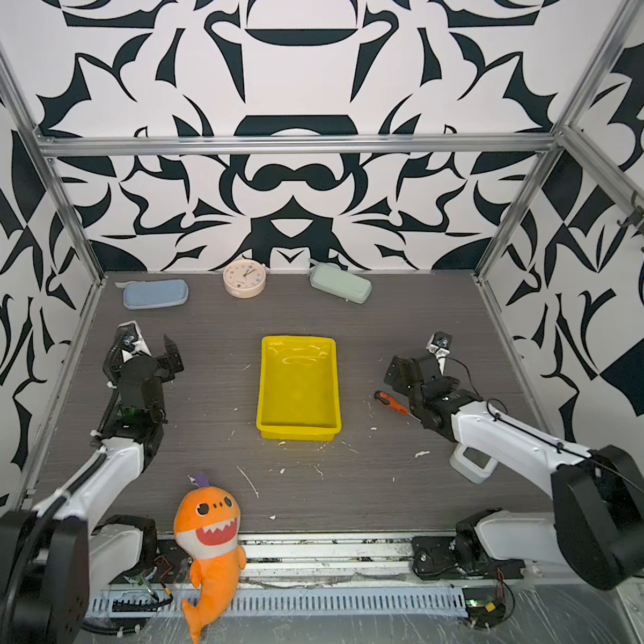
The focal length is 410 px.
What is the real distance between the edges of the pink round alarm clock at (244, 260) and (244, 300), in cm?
13.1
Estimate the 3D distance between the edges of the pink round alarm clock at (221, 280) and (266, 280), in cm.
13.1
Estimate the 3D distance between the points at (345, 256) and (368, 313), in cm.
20.1
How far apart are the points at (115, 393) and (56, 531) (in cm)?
24.5
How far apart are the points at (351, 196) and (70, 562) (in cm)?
97.7
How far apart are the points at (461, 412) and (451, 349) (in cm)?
20.6
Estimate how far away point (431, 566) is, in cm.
74.1
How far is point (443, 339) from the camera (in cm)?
78.4
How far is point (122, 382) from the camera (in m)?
0.628
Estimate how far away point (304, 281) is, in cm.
121.7
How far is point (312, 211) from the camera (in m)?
1.121
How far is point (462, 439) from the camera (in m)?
0.616
